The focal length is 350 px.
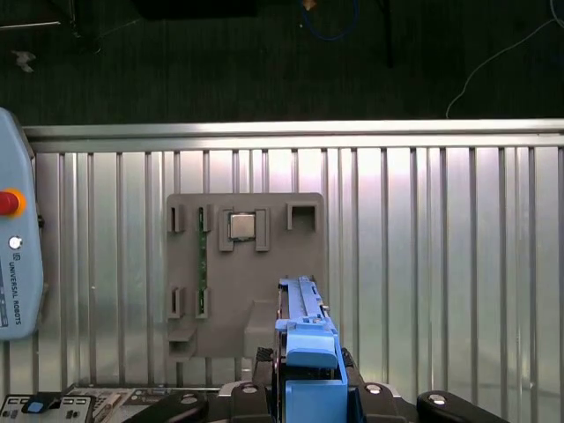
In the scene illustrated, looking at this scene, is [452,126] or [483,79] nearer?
[452,126]

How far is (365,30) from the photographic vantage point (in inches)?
49.97

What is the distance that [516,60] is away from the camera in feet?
4.165

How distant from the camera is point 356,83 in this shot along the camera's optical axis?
126.6 cm

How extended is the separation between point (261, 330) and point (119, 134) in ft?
1.070

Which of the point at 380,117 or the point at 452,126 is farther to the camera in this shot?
the point at 380,117

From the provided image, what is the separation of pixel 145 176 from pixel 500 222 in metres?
0.482

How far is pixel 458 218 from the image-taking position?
1.530 ft

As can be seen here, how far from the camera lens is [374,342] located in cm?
46.7

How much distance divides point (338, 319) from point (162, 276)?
0.244m

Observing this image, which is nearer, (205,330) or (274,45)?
(205,330)

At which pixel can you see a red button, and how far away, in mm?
(8, 204), 413 mm

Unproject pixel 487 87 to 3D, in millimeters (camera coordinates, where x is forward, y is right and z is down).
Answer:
(1267, 756, -470)

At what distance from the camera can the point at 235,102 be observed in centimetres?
126.7

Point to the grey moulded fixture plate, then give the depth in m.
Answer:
[251,265], 0.459 m

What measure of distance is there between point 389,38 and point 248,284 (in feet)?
3.825

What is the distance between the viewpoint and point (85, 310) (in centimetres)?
46.9

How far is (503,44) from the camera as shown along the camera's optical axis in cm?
127.0

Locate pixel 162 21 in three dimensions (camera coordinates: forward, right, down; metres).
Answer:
(1.271, -0.440, -0.714)
